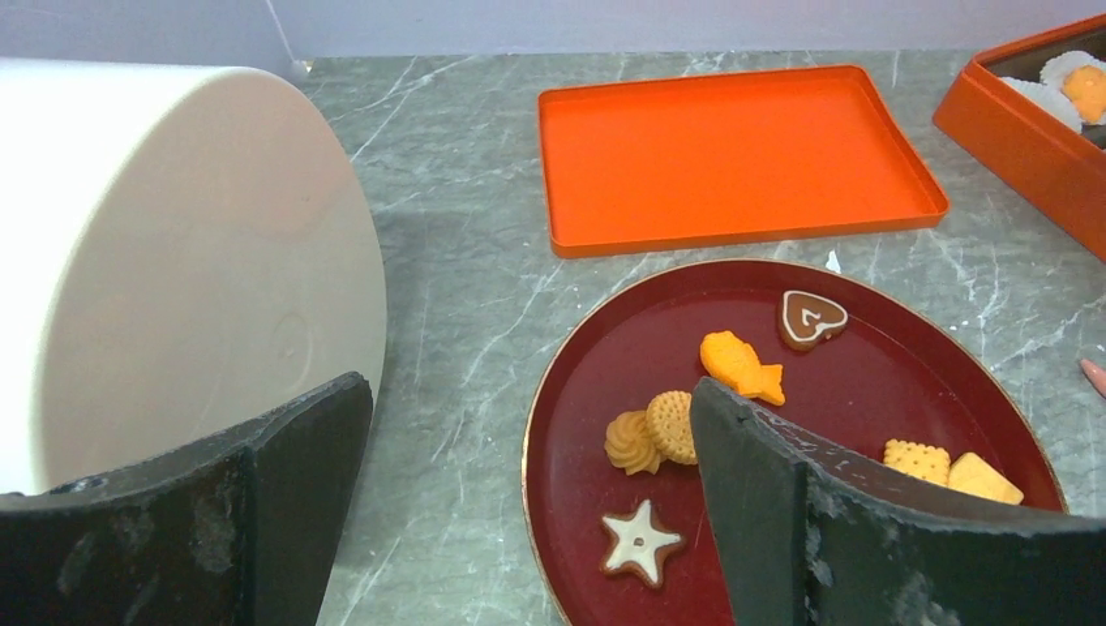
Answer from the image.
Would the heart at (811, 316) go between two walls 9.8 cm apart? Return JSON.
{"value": true}

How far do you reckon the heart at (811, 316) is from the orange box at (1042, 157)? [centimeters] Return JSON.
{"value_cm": 24.2}

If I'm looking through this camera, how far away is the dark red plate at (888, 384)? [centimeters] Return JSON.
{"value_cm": 37.5}

